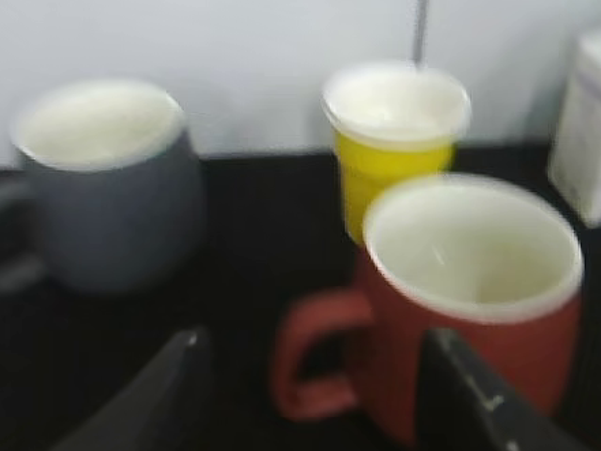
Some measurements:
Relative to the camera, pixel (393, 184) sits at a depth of 33.2 cm.
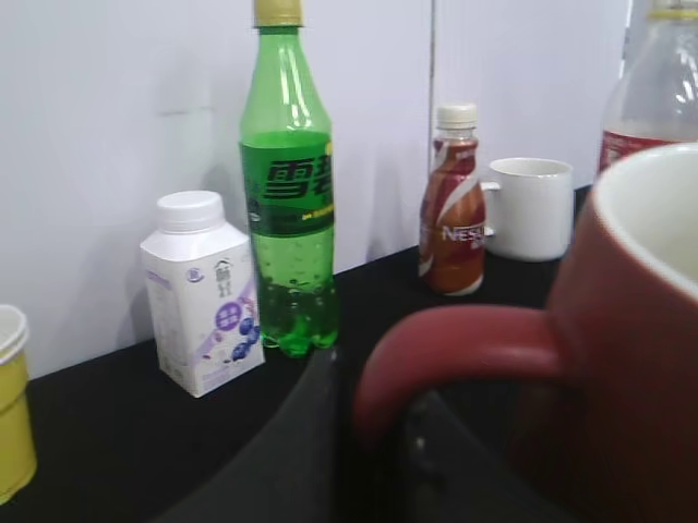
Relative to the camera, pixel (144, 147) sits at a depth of 37.1 cm.
